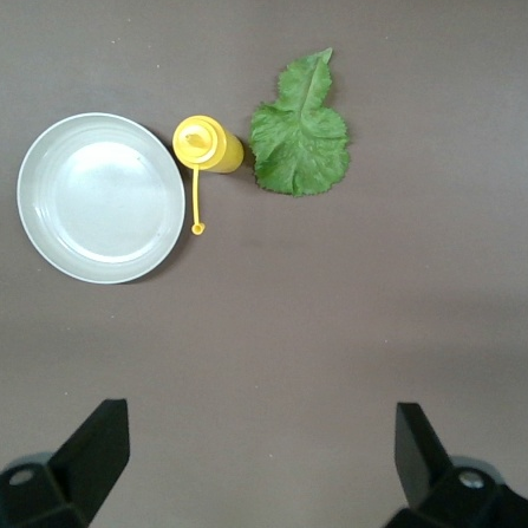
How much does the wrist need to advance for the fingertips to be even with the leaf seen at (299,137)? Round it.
Around 38 centimetres forward.
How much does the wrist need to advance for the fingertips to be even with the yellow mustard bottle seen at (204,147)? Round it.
Around 25 centimetres forward.
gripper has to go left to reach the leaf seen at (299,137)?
no
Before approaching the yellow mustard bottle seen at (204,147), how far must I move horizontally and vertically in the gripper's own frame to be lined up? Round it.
The sideways and vertical offset from the gripper's axis to the yellow mustard bottle seen at (204,147) is 7 centimetres left and 12 centimetres up.
